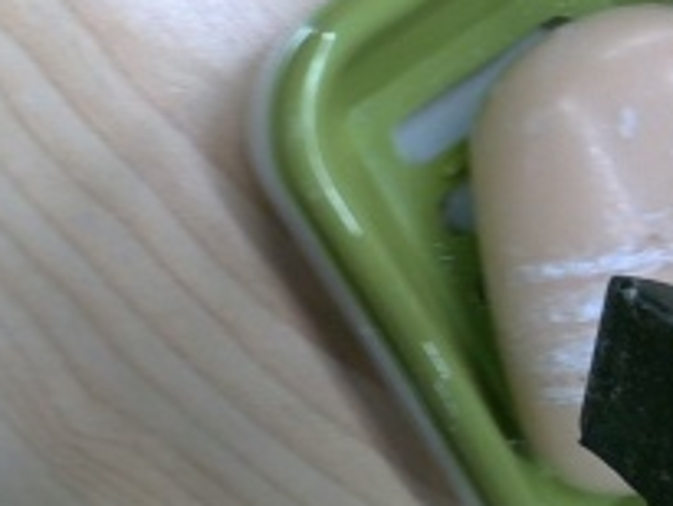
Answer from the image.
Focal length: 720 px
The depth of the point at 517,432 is 154 millimeters.
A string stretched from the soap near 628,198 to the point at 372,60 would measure 49 millimeters.
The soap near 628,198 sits 128 millimeters from the camera.
